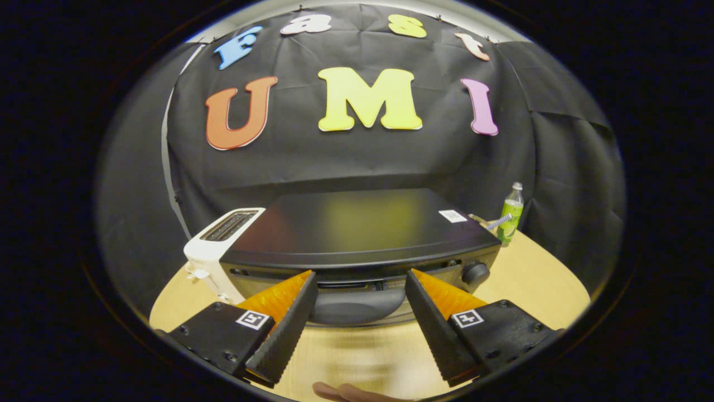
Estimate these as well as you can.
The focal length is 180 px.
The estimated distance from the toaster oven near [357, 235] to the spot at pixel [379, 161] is 404 mm.
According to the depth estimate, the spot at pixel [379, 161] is 536 mm from the camera.
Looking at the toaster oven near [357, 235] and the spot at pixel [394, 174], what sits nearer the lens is the toaster oven near [357, 235].
